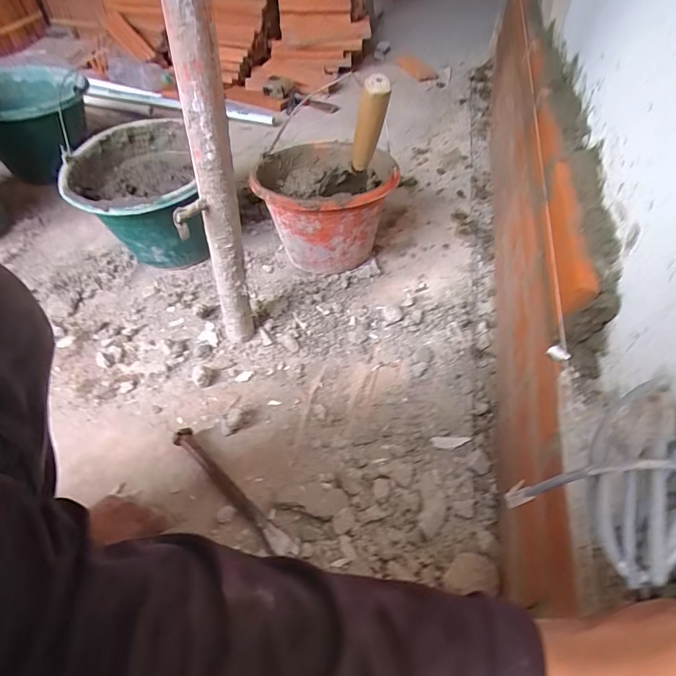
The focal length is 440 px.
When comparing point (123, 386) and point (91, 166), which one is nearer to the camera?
point (123, 386)

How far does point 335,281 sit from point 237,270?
0.735 ft

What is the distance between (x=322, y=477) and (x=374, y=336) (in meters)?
0.245

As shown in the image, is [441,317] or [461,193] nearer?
[441,317]

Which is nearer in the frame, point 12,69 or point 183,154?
point 183,154

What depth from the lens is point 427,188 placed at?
98.3 centimetres

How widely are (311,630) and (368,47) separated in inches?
70.02

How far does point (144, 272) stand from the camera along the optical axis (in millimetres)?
817

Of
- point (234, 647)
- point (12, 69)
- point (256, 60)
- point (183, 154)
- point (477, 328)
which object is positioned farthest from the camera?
point (256, 60)

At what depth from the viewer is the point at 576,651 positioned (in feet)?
0.576

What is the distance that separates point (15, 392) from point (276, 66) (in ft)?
4.794

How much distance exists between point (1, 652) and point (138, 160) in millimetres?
852

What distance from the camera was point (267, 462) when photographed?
56.7cm

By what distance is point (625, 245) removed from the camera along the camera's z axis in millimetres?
401

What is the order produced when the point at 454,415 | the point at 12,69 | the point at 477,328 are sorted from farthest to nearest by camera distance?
the point at 12,69
the point at 477,328
the point at 454,415

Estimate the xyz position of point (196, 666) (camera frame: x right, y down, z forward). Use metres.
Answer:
(-0.060, 0.139, 0.187)

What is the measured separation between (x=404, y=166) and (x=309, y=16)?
25.60 inches

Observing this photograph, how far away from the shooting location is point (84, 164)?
76.4cm

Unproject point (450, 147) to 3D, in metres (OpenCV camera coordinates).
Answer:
(0.288, -0.489, 1.133)

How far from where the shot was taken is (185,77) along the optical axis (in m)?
0.396

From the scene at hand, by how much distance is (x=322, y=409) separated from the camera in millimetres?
615

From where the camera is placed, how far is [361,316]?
73.0 cm

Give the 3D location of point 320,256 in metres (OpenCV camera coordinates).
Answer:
(-0.030, -0.137, 0.750)
